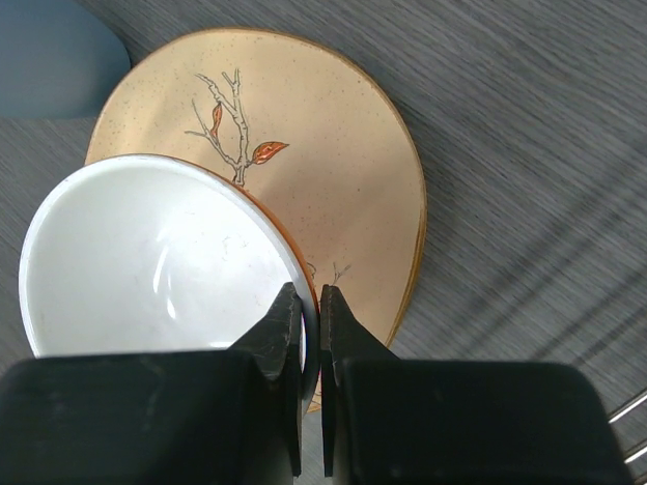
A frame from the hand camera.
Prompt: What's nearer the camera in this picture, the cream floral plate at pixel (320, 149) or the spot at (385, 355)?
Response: the spot at (385, 355)

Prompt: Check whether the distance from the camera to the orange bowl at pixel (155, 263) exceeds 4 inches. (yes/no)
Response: yes

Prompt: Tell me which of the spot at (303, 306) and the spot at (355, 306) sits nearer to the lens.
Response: the spot at (303, 306)

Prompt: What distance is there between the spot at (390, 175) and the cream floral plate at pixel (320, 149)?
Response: around 1.6 inches

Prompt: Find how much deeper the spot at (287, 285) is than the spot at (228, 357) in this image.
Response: around 3.6 inches

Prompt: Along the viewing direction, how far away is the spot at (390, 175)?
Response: around 7.3 inches

